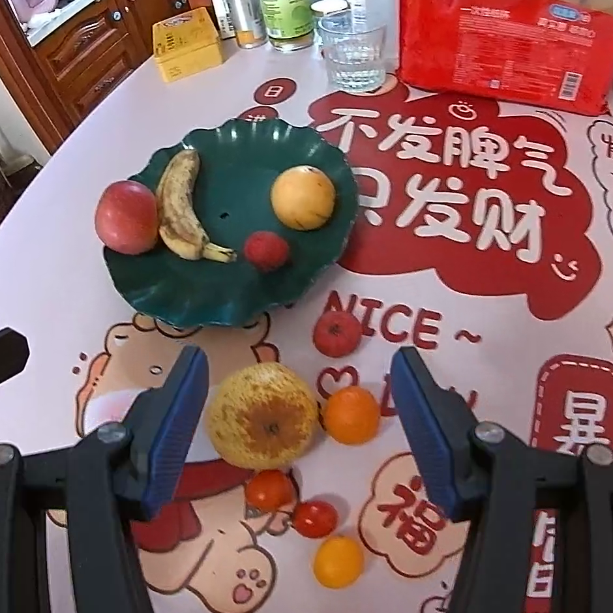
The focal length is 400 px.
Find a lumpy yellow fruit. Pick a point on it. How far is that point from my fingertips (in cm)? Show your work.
Where the fingertips would meet: pixel (302, 360), depth ≈ 12.9 cm
Lumpy yellow fruit: pixel (302, 192), depth ≈ 31.8 cm
Ahead = object depth - fingertip depth = 31.8 - 12.9 = 18.9 cm
Right of the fingertips ≈ 0.2 cm
Down from the fingertips ≈ -8.4 cm
Straight-line distance = √(ahead² + right² + down²) = √(18.9² + 0.2² + (-8.4)²) = 20.7 cm
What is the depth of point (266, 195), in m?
0.378
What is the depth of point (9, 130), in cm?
117.5
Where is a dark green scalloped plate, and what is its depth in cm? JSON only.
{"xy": [244, 156], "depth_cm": 40.8}
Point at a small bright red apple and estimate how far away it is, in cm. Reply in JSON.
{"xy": [125, 215], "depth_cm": 31.3}
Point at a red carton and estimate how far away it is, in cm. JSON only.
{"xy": [473, 38], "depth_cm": 36.7}
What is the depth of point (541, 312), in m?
0.279
